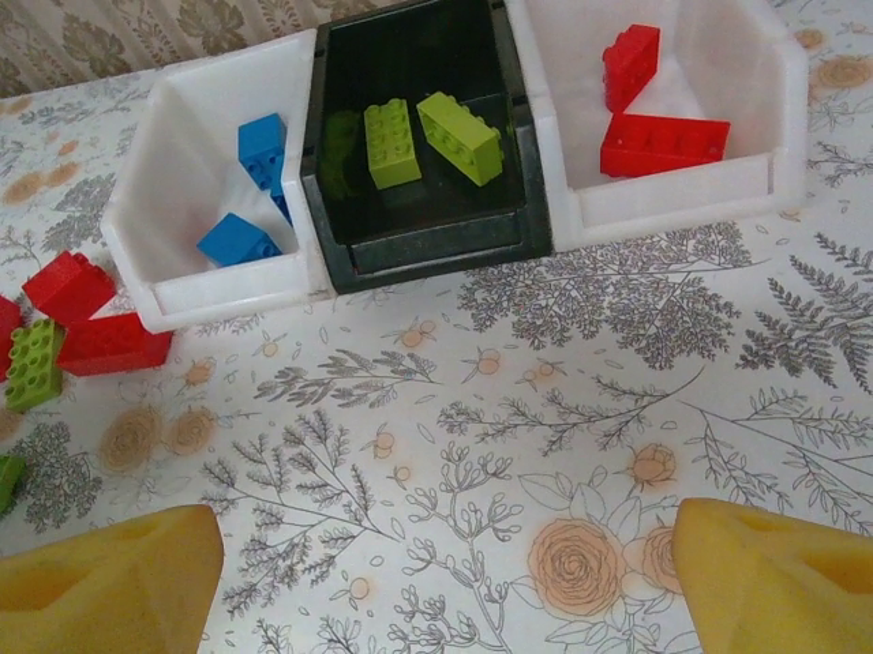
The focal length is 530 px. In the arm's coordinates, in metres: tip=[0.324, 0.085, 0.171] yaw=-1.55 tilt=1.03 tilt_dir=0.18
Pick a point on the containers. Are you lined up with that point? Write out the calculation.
Containers: pixel (437, 252)
Where the gripper would land if it went straight down: (537, 608)
Gap right in the picture ≈ -0.031 m
Gap up in the picture ≈ 0.167 m
Picture right, in the arm's axes = (cos(yaw), sin(yaw)) = (cos(-1.55), sin(-1.55)) = (0.021, -1.000)
Picture up, in the arm's axes = (-sin(yaw), cos(yaw)) = (1.000, 0.021)
Move = gap right × picture right + gap up × picture up = -0.031 × (0.021, -1.000) + 0.167 × (1.000, 0.021) = (0.166, 0.035) m
New position = tip + move = (0.324, 0.085) + (0.166, 0.035) = (0.490, 0.120) m
Distance to move = √(0.166² + 0.035²) = 0.170 m
Lined up (within 0.02 m)? 0.170 ≥ 0.02, so no
